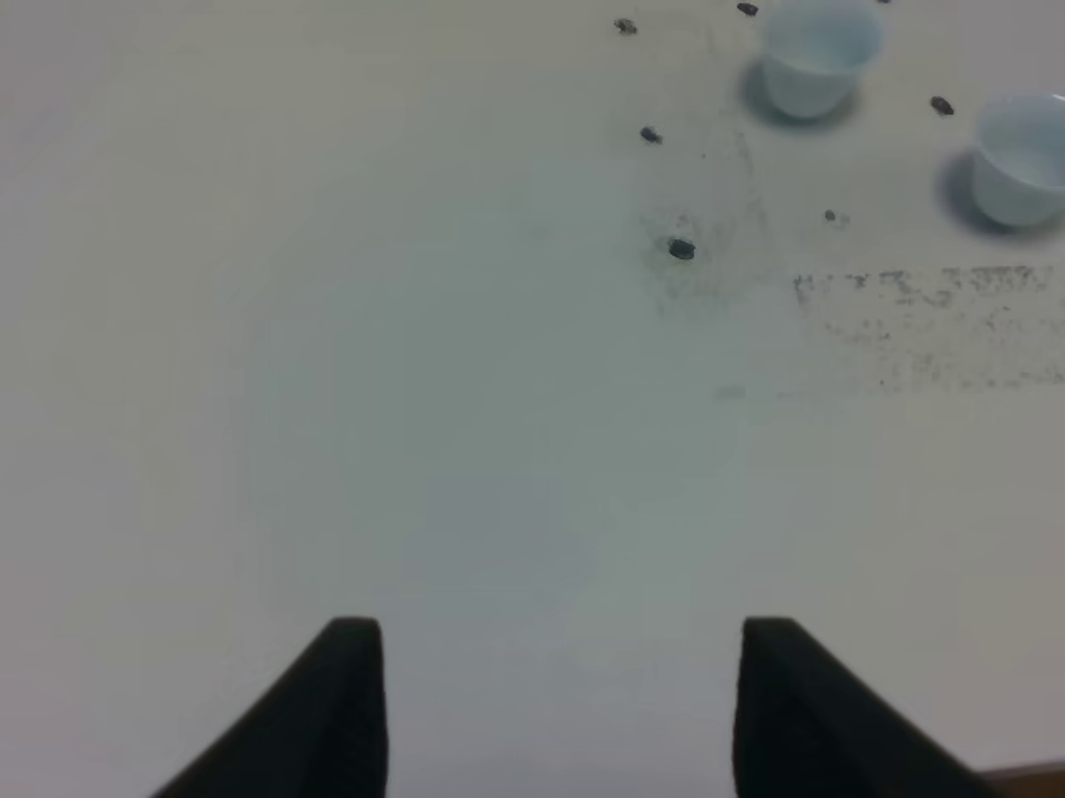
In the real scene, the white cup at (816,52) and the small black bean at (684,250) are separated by 125 millimeters, point to point.
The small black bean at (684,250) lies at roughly 432 millimeters from the camera.
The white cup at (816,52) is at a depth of 473 millimeters.
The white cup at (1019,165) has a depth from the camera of 445 millimeters.
